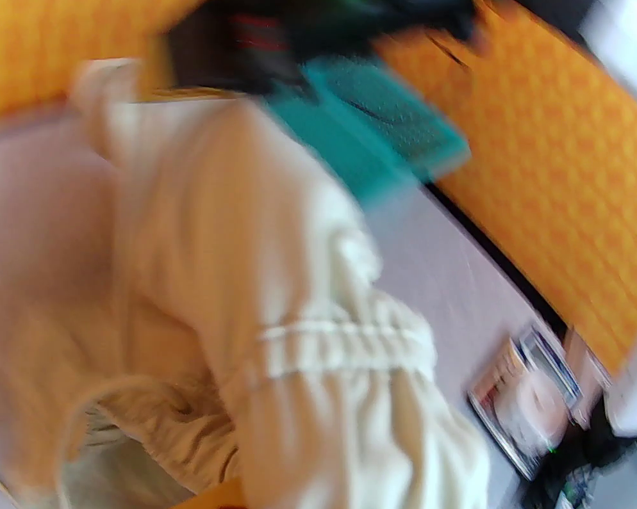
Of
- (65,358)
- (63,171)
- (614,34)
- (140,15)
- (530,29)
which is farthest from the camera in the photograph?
(530,29)

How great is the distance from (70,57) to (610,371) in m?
1.010

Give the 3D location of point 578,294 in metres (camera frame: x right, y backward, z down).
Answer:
(0.462, -0.651, 0.070)

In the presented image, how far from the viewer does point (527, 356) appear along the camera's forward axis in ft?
1.653

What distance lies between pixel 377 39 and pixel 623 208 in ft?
1.921

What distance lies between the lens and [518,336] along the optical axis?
57.4cm

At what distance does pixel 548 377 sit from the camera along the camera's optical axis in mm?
448

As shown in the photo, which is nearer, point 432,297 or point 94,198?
point 94,198

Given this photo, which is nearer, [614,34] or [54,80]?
[614,34]

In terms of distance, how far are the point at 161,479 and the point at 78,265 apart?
20.3 centimetres

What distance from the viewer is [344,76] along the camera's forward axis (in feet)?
2.380

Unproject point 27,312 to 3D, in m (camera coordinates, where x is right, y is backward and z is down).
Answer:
(-0.241, -0.293, 0.049)

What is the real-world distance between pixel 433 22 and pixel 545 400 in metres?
0.423

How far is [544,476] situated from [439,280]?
0.996ft

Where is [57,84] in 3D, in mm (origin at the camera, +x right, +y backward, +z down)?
(-331, -438, -219)

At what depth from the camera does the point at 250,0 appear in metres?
0.192

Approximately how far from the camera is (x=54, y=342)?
11.45 inches

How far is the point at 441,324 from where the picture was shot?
515 mm

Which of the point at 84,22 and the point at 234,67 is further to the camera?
the point at 84,22

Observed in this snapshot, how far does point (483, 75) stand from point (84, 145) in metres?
0.603

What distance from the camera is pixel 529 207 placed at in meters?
0.664

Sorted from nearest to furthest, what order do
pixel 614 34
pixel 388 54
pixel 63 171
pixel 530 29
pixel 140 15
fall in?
pixel 614 34, pixel 63 171, pixel 140 15, pixel 530 29, pixel 388 54

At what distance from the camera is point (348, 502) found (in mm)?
68
